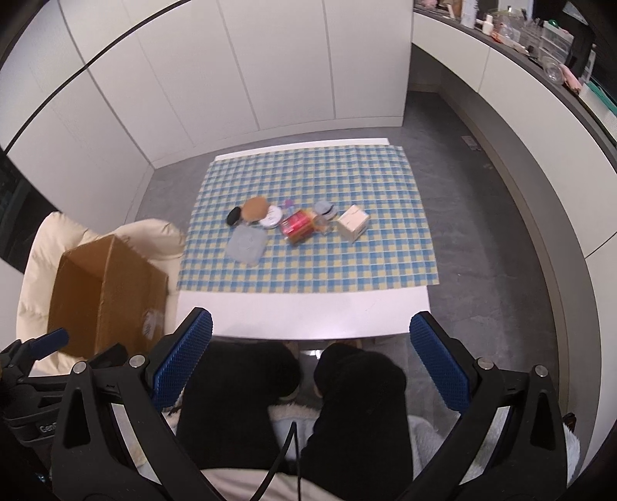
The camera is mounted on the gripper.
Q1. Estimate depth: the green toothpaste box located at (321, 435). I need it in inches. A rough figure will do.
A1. not in view

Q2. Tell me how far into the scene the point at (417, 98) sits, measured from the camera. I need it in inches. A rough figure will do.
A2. 59

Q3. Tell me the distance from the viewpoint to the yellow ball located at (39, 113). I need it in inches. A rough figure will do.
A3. not in view

